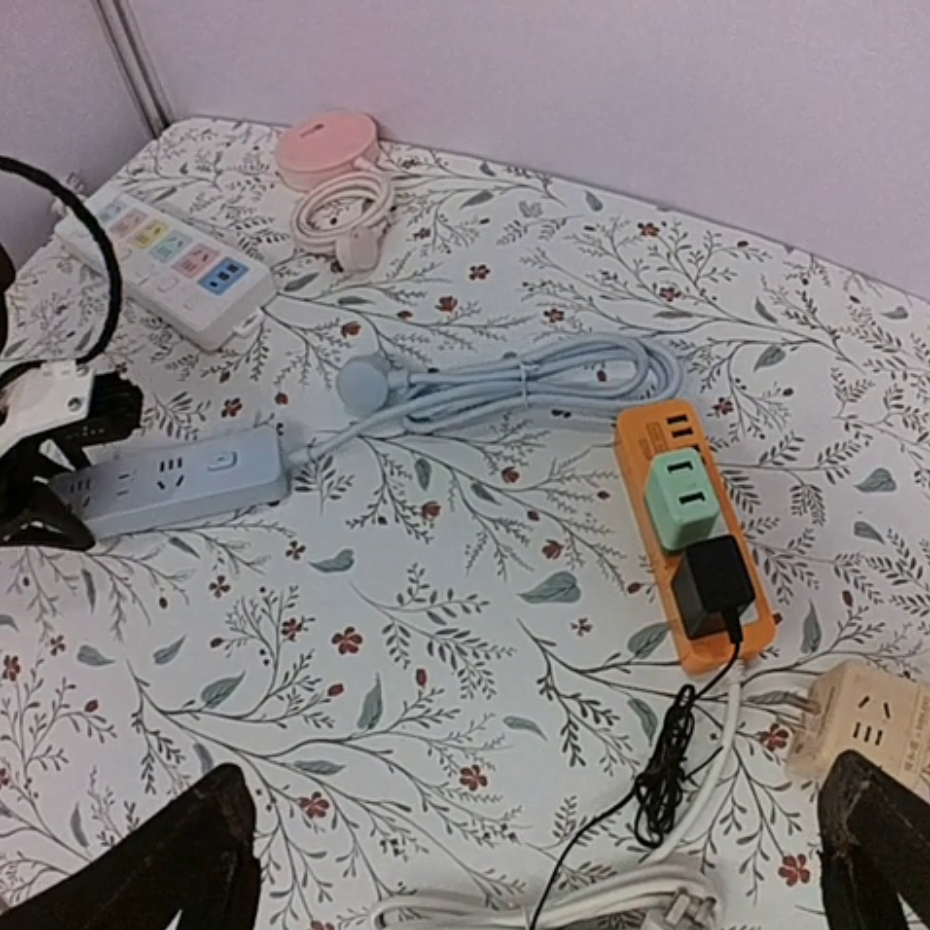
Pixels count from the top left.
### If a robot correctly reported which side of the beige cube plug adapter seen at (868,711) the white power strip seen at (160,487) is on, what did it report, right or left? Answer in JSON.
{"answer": "left"}

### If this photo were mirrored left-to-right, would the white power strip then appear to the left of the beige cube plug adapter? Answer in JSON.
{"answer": "no"}

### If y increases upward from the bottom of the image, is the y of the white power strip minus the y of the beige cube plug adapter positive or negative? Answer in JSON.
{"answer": "positive"}

